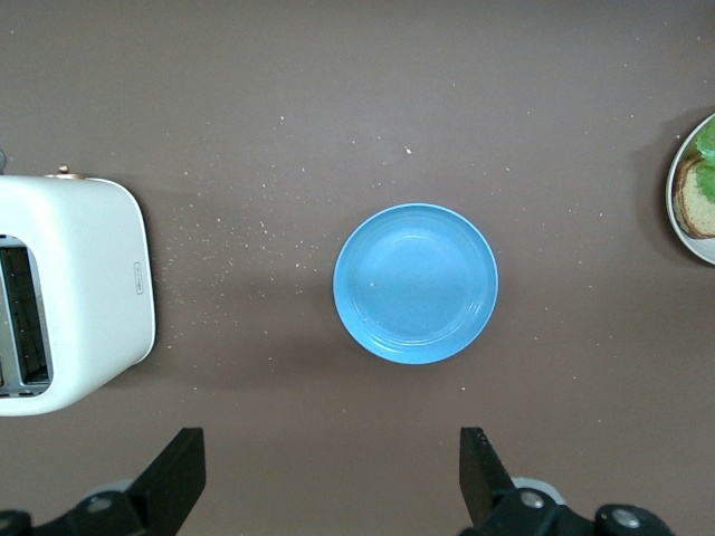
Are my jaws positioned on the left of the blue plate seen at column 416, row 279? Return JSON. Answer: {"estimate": true}
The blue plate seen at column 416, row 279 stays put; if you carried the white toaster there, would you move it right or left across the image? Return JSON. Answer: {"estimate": "right"}
